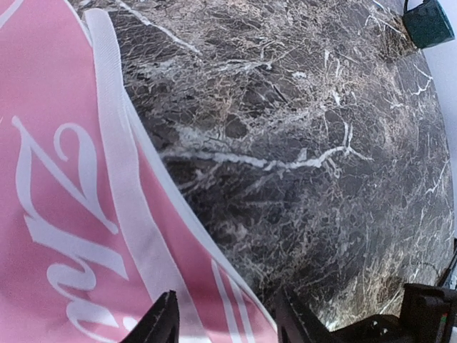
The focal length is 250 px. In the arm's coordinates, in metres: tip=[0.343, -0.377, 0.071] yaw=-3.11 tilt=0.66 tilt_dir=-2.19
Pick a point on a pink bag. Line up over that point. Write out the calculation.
Pink bag: at (102, 235)
Where the gripper would land: (196, 273)
Error right in the picture ≈ -0.050 m
Error up in the picture ≈ 0.025 m
Picture right, in the arm's axes = (cos(yaw), sin(yaw)) = (cos(-3.11), sin(-3.11)) = (-1.000, -0.032)
Picture up, in the arm's axes = (-sin(yaw), cos(yaw)) = (0.032, -1.000)
Move = error right * picture right + error up * picture up = -0.050 * (-1.000, -0.032) + 0.025 * (0.032, -1.000) = (0.051, -0.023) m
Goal = tip + move = (0.343, -0.377) + (0.051, -0.023) = (0.394, -0.400) m
Length of the move = sqrt(0.051^2 + (-0.023)^2) = 0.056 m
Lined up before moving (within 0.02 m)? 0.056 >= 0.02, so no
